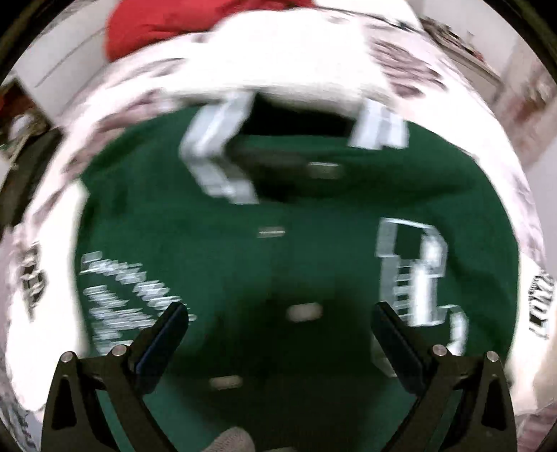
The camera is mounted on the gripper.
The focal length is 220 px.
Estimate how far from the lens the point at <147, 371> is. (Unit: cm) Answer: around 6 centimetres
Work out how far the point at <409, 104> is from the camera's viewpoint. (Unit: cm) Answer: around 34 centimetres
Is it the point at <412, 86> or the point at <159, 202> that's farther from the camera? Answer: the point at <412, 86>
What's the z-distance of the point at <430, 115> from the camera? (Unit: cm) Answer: around 33 centimetres
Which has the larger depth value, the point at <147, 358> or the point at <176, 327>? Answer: the point at <176, 327>
